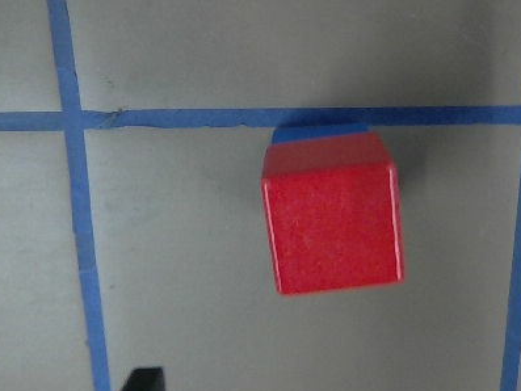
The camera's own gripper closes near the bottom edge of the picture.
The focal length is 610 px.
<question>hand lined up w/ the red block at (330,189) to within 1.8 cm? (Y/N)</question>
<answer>N.</answer>
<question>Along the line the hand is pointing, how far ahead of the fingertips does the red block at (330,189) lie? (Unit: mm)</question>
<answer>Around 72 mm forward.</answer>
